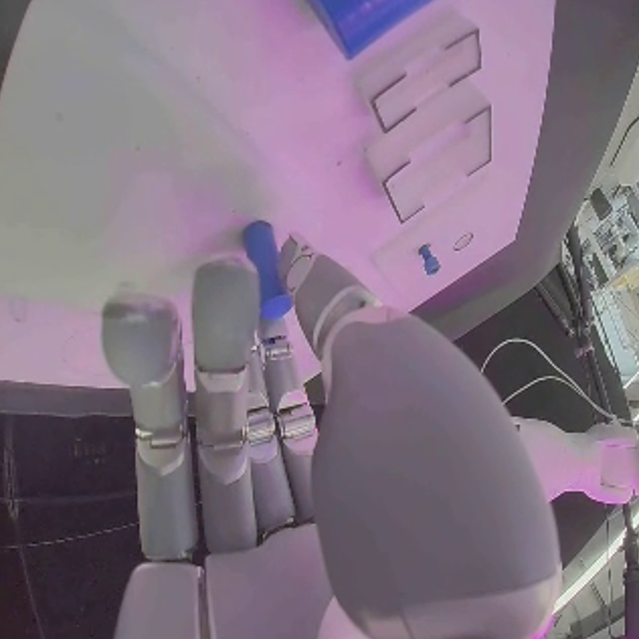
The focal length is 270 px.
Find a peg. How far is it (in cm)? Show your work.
Pixel: (265, 265)
Endpoints: (254, 223), (278, 317)
Span in the image = √((278 − 254)² + (317 − 223)²) = 97 px
True span ≈ 4.3 cm
Distance from the camera = focal length × true span / span in the image = 270 × 4.3 / 97 = 12.0 cm
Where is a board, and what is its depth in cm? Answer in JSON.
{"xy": [154, 140], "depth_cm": 7.9}
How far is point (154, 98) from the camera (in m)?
0.067
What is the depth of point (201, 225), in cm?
12.4
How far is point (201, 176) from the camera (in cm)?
10.3
